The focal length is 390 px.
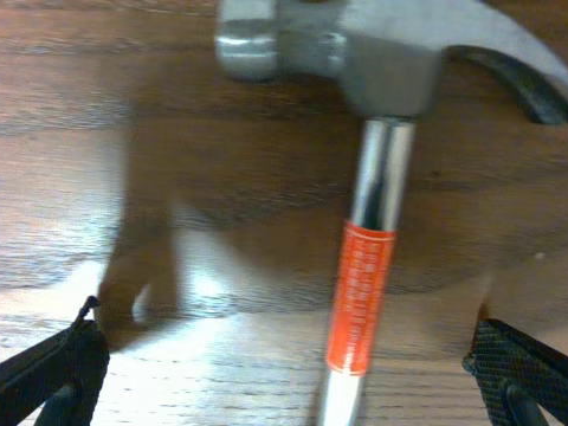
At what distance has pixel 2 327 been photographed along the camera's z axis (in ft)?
0.328

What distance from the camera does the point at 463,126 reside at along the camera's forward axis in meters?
0.080

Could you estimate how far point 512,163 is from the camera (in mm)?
82

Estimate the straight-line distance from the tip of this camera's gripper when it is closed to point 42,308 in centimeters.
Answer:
6.3

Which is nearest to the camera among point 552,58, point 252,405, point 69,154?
point 552,58

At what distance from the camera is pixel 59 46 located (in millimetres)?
77

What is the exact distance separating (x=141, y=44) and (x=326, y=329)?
0.077 m

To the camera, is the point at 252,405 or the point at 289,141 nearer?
the point at 289,141

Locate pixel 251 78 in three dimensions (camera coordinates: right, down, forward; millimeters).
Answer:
(-6, -23, 66)

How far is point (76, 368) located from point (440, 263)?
0.282 feet

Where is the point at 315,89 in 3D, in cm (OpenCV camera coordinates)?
(0.6, -2.5, 7.8)

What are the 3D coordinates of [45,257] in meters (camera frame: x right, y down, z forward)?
(-0.058, 0.011, 0.093)

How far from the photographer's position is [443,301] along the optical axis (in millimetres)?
93

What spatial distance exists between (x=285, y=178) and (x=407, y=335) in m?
0.051

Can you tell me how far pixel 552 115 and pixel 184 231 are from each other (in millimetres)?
79

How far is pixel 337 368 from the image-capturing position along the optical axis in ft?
0.282

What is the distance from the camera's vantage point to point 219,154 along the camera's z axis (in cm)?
8.3

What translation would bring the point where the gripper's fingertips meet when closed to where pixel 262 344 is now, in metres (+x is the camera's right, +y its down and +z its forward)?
(-0.006, 0.000, 0.004)

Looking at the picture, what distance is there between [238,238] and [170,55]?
41 millimetres

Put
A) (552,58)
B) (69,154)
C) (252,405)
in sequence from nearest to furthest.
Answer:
(552,58), (69,154), (252,405)

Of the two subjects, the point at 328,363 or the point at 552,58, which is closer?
the point at 552,58

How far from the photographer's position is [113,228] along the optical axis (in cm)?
9.0

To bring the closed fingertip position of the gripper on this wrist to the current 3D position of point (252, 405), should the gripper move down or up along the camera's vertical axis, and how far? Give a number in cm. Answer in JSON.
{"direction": "down", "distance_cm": 1.9}

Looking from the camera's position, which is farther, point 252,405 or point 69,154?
point 252,405

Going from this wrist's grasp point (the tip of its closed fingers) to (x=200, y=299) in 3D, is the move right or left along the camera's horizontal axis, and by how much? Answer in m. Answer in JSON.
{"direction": "left", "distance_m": 0.021}

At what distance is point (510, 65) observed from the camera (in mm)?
67
